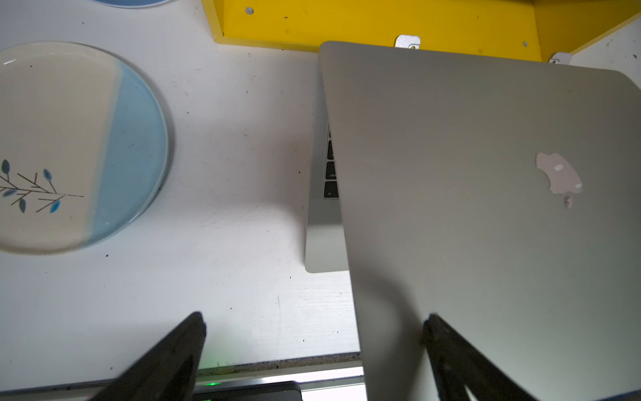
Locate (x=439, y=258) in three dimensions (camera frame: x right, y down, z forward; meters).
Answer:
(0.062, 0.029, 0.113)

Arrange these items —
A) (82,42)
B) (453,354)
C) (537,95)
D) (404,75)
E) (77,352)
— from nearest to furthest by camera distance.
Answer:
(453,354) < (404,75) < (537,95) < (77,352) < (82,42)

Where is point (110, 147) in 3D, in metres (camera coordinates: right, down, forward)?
(-0.223, -0.049, 0.243)

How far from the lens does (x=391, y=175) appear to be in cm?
12.6

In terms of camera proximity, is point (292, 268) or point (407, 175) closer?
point (407, 175)

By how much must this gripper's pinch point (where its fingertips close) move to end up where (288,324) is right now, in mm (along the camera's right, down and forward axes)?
(-32, 90, 168)

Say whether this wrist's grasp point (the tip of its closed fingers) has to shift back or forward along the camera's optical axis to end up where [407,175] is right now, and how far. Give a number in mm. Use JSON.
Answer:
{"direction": "forward", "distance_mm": 33}

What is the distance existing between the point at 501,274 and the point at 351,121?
11.1 centimetres

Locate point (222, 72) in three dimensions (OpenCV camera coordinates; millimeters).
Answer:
(-117, -145, 281)

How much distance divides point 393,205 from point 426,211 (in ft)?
0.061

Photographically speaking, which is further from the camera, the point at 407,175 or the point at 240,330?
the point at 240,330

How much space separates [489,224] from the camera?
0.128 meters

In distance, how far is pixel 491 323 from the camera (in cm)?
10.5

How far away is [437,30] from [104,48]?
43.8 cm

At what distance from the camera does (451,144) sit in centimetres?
14.3

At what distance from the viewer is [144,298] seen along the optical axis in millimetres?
241

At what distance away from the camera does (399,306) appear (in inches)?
4.00

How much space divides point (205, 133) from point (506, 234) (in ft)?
0.961

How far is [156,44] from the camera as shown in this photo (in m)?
0.270

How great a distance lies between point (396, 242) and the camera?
0.113 m

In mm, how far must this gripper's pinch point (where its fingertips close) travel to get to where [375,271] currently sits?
34

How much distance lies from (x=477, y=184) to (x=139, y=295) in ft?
1.058

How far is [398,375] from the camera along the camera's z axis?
0.298ft

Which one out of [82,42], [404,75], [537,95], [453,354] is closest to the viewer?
[453,354]

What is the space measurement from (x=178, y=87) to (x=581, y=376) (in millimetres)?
386

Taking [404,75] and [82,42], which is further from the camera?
[82,42]

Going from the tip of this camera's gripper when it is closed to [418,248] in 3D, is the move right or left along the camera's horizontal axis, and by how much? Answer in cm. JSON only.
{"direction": "right", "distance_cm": 5.1}
